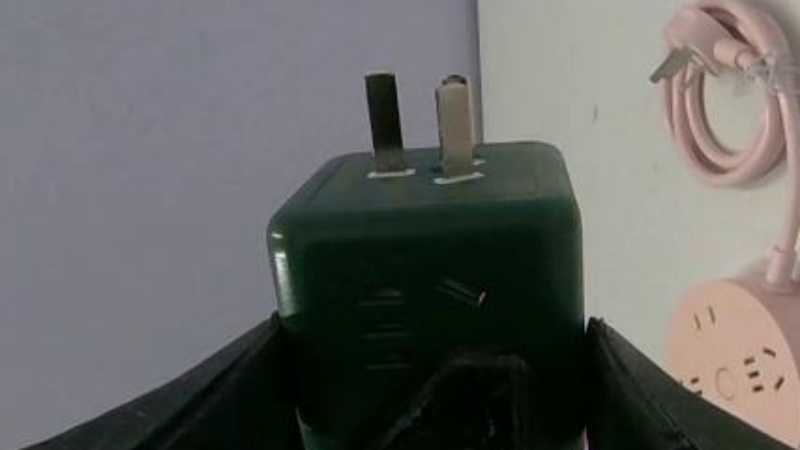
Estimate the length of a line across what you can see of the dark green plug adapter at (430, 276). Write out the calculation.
Physical span ≈ 5.7 cm
Endpoints: (274, 276), (581, 276)
Span in the image = 581 - 274 = 307 px
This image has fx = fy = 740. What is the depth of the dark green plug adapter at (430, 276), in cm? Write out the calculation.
Depth = focal length · physical span / span in the image = 740 · 5.7 / 307 = 13.7 cm
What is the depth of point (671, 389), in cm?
10.4
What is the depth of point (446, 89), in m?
0.143
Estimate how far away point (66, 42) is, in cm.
59.5
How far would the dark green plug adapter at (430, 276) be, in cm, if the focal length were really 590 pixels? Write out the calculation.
Depth = focal length · physical span / span in the image = 590 · 5.7 / 307 = 11.0 cm
